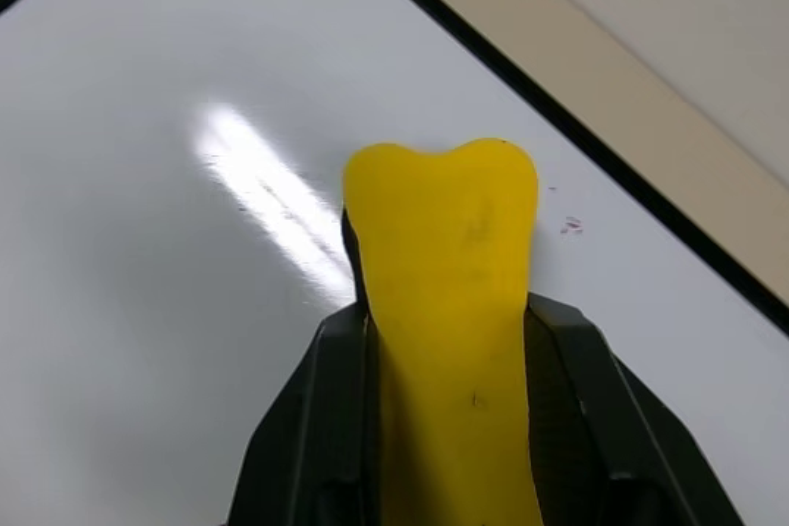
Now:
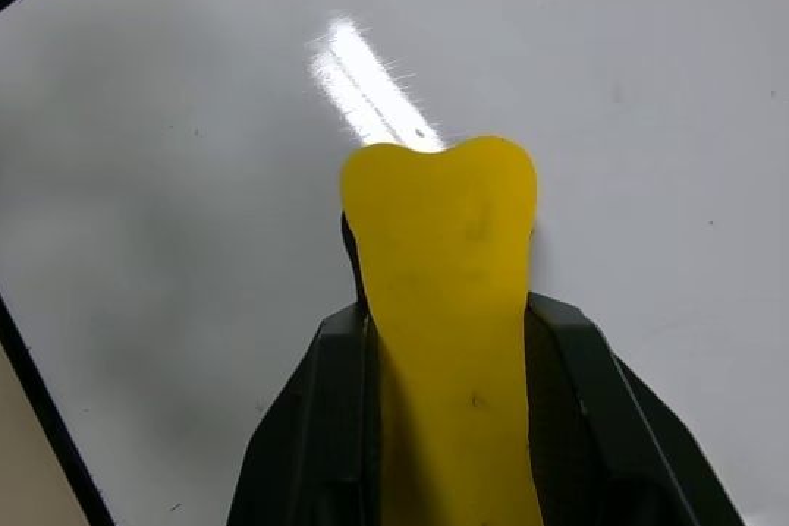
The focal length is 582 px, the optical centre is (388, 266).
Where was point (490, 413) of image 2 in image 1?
moved
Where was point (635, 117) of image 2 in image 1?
hidden
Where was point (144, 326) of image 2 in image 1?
out of view
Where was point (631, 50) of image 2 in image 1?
hidden
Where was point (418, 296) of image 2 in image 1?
moved
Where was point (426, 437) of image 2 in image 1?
moved
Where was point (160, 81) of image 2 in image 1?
out of view
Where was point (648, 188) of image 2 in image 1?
hidden
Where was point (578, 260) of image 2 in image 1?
hidden
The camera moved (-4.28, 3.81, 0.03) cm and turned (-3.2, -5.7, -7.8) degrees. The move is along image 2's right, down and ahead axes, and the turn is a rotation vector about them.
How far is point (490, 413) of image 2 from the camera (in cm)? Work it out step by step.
Same point in image 1: it moved, so can't triangulate
Depth ≈ 9.0 cm
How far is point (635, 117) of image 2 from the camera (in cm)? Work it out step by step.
Same point in image 1: hidden, so can't triangulate
Depth ≈ 11.9 cm
